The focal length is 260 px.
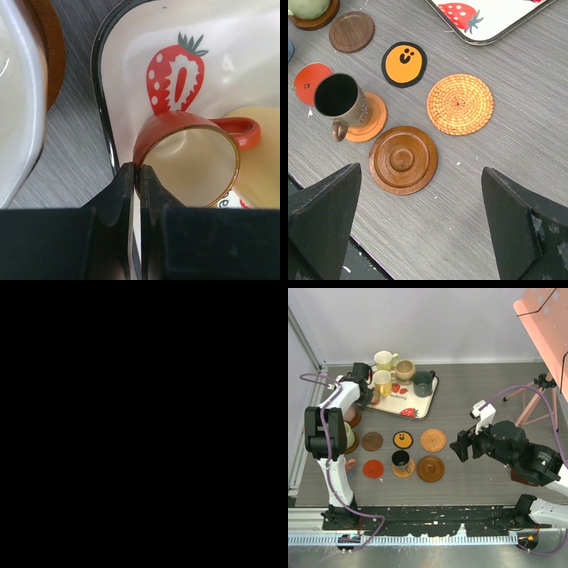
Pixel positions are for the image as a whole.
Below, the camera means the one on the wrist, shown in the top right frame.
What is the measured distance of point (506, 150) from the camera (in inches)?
15.68

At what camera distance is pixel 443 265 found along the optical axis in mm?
366

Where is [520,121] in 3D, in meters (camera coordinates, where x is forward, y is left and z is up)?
(0.408, -0.143, 0.029)

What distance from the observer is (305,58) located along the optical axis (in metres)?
0.498

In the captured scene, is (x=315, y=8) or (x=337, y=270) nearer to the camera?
(x=337, y=270)

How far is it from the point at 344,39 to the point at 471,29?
0.771 feet

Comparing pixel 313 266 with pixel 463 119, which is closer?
pixel 313 266

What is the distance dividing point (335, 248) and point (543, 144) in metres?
0.356

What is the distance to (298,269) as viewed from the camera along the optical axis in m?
0.078

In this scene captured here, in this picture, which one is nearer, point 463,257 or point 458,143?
point 463,257

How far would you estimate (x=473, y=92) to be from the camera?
0.425 metres

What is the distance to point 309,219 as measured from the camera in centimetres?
8.5

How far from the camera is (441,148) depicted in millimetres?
413

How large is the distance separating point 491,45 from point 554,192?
26.2 cm

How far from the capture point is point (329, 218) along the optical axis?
10.3cm

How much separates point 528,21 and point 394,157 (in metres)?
0.327

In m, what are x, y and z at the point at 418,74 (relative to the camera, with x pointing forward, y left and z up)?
(0.452, 0.018, 0.114)
